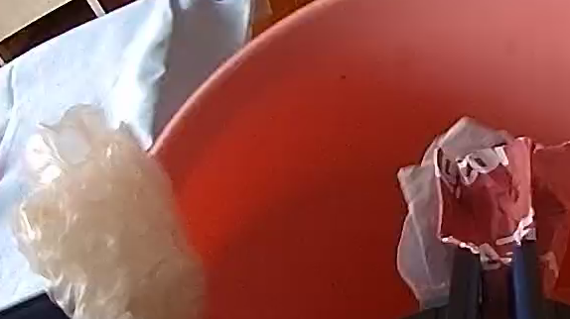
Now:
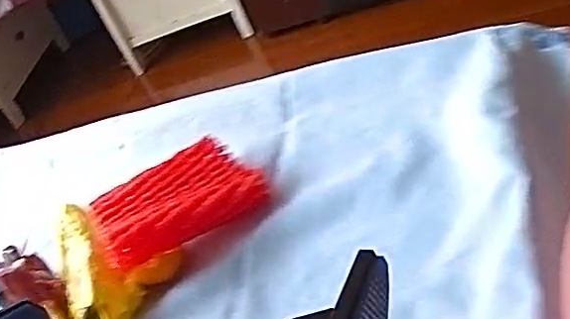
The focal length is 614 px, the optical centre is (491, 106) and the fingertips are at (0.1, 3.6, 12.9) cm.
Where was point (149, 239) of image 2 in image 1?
out of view
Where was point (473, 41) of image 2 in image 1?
[153, 2]
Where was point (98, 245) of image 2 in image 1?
out of view
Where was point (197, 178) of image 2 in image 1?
out of view
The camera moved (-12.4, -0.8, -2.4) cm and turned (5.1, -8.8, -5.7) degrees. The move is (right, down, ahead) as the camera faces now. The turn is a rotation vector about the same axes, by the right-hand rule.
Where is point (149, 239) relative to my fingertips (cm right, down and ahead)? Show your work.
Same point in image 1: out of view, so can't triangulate
Estimated depth ~ 26.1 cm
Right of the camera ~ -16.7 cm
Down from the camera ~ 6.5 cm
Offset = (right, down, depth) - fingertips = (-16.7, 6.5, 26.1) - (0.1, 3.6, 12.9) = (-16.8, 2.9, 13.2) cm
Would the fingertips close on that exact spot? no
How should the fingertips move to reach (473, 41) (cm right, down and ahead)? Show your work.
Same point in image 1: (153, 2)
Lens distortion: too large to triangulate
Estimated depth ~ 35.6 cm
Right of the camera = (x - centre x) * depth / focal length = (473 - 491) * 35.6 / 614 = -1.0 cm
Down from the camera = (y - centre y) * depth / focal length = (41 - 106) * 35.6 / 614 = -3.8 cm
Offset = (right, down, depth) - fingertips = (-1.0, -3.8, 35.6) - (0.1, 3.6, 12.9) = (-1.1, -7.4, 22.7) cm
Would the fingertips close on that exact spot? no
